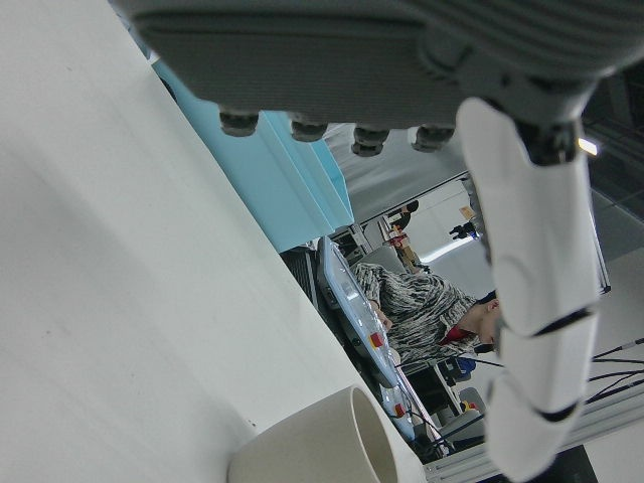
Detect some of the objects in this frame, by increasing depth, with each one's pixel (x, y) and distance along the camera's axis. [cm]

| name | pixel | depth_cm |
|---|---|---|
| white cup | [339, 438] | 29.3 |
| light blue plastic bin | [297, 193] | 63.8 |

